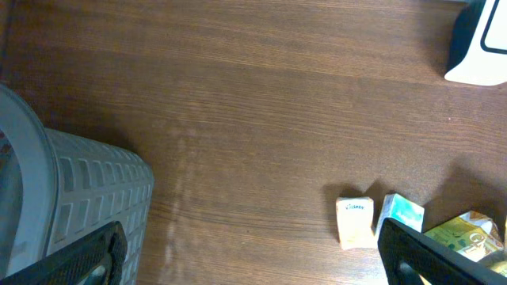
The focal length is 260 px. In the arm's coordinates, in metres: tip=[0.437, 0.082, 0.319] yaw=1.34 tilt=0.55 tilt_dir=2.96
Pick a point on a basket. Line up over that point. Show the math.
Basket: at (96, 190)
Going straight down, the gripper lands at: (260, 183)
Gap right in the image ≈ -0.154 m
Gap up in the image ≈ 0.002 m
Image right, in the arm's axes = (cos(yaw), sin(yaw)) = (cos(1.34), sin(1.34)) = (0.229, 0.973)
Image up, in the arm's axes = (-sin(yaw), cos(yaw)) = (-0.973, 0.229)
Move = gap right × image right + gap up × image up = -0.154 × (0.229, 0.973) + 0.002 × (-0.973, 0.229) = (-0.037, -0.149) m
Target = tip + move = (0.437, 0.082) + (-0.037, -0.149) = (0.400, -0.067) m
Distance to move = √((-0.037)² + (-0.149)²) = 0.154 m
Lined up already (within 0.02 m)? 0.154 ≥ 0.02, so no
